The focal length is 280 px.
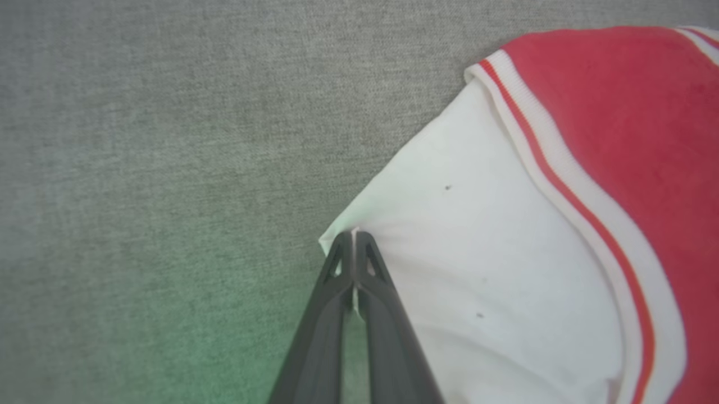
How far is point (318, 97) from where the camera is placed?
0.325ft

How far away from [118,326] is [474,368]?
13.0 centimetres

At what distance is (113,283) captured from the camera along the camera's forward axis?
91mm

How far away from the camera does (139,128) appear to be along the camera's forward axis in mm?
93

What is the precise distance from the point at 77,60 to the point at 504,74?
0.158 m

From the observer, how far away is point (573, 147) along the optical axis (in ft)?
0.355

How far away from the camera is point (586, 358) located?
0.349 feet

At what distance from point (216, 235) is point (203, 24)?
0.076 meters

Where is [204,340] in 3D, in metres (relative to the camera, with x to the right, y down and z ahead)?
(-0.053, 0.051, 0.093)

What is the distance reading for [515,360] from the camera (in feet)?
0.348

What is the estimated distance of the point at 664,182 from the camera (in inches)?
4.22

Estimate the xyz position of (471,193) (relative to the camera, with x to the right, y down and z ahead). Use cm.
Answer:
(4.3, 0.0, 10.5)

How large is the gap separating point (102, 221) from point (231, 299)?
5.1 cm

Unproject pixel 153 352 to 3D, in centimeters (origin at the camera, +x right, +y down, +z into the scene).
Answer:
(-7.1, 5.5, 9.2)

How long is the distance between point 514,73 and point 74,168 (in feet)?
0.540

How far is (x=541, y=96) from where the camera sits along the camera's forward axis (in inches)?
4.23

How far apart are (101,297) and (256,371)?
59mm

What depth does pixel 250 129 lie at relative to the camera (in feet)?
0.317
